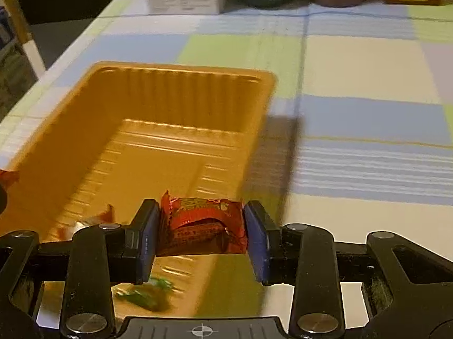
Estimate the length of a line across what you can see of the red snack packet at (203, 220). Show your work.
Real span ≈ 2.0 cm
Edges: (202, 254), (204, 199)
Span in pixels = √((204 − 202)² + (254 − 199)²) = 55 px
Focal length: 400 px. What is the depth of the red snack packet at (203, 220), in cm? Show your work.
Depth = focal length × real span ÷ span in pixels = 400 × 2.0 ÷ 55 = 14.5 cm
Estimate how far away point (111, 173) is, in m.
0.404
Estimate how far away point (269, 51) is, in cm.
54.3
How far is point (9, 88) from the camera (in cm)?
95.6
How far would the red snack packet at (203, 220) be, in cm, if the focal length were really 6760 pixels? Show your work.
Depth = focal length × real span ÷ span in pixels = 6760 × 2.0 ÷ 55 = 245.8 cm
